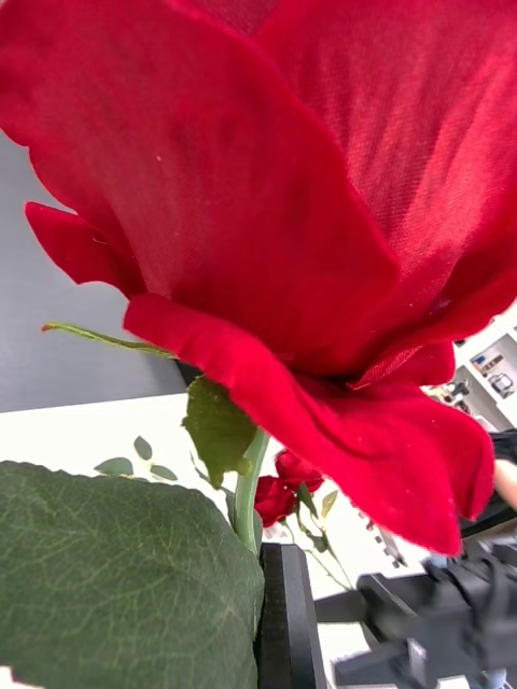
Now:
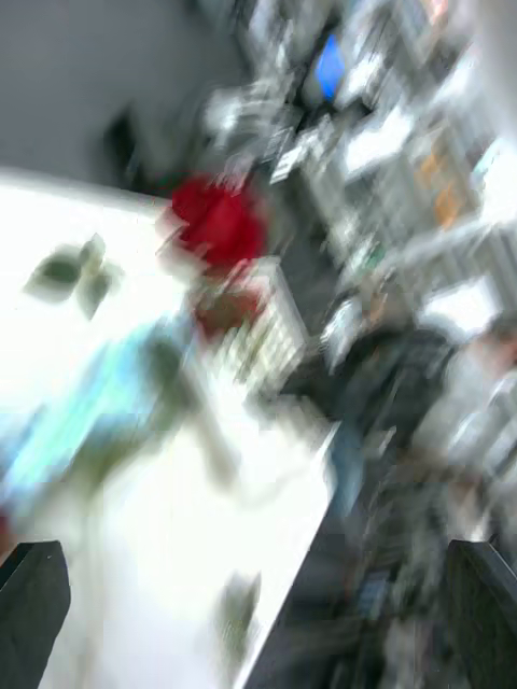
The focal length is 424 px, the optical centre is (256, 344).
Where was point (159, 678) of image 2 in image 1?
out of view
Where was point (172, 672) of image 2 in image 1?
out of view
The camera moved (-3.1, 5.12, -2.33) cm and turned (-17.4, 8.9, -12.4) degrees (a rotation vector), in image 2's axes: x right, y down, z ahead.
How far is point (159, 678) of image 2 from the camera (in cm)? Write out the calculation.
Match in image 1: out of view, so can't triangulate
Depth ≈ 46.6 cm
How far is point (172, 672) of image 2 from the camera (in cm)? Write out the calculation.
Match in image 1: out of view, so can't triangulate
Depth ≈ 48.4 cm
